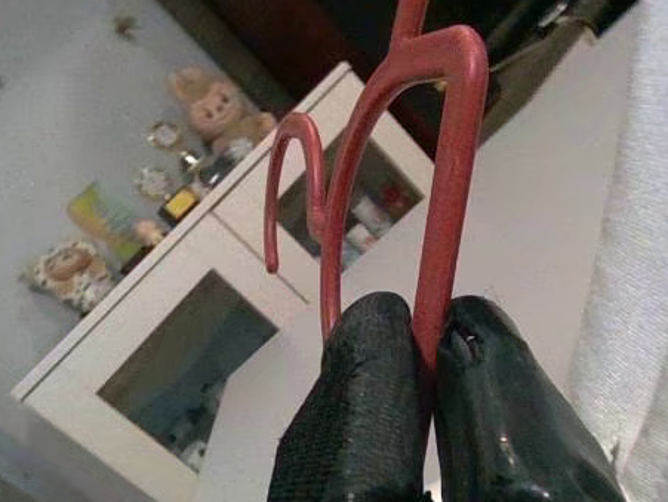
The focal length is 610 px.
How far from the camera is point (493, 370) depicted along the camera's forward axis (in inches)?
2.74

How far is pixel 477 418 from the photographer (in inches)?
2.51

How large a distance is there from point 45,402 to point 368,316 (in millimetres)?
906

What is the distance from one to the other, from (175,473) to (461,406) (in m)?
0.904

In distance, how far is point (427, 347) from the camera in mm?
81

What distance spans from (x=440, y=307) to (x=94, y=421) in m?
0.900

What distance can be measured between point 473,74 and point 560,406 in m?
0.042

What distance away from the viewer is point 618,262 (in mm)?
96

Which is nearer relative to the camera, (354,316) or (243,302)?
(354,316)

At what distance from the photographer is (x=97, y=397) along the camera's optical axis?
0.874 m

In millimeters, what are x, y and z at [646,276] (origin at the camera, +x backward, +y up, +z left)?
(-93, -4, -50)

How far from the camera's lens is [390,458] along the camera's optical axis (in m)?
0.060

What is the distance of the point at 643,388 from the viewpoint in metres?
0.097

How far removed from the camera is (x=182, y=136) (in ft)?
3.903

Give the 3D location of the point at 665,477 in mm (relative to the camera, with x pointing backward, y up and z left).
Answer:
(-93, -37, -55)

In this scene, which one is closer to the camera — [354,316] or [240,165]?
[354,316]

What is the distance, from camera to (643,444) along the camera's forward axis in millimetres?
97

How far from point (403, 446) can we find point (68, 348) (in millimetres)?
913

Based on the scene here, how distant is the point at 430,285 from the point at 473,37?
0.108 feet

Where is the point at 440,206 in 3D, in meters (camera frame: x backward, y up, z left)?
(-0.077, 0.006, -0.014)
